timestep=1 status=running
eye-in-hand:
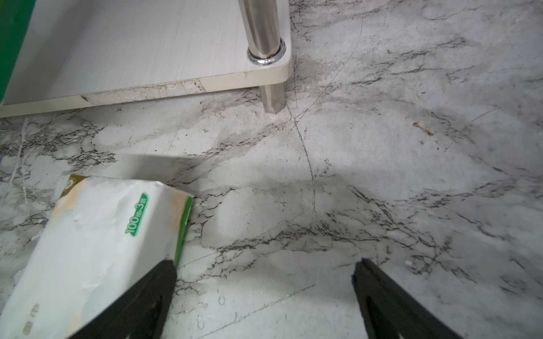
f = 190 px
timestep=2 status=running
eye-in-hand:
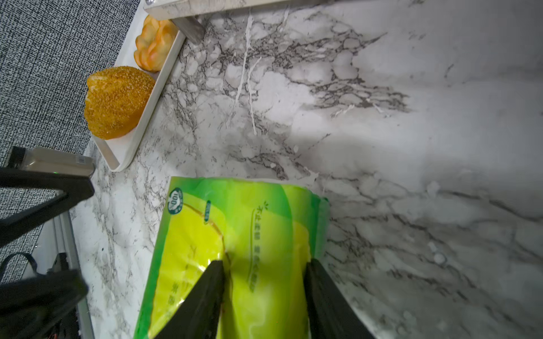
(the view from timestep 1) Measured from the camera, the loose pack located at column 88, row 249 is 12.7 cm away.
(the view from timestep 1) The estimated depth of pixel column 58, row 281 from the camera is 12.2 cm.
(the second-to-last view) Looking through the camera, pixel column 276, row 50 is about 14.7 cm away.
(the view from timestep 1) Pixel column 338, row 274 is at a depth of 14.7 cm.
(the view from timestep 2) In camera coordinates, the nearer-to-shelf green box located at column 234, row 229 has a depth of 8.9 cm.
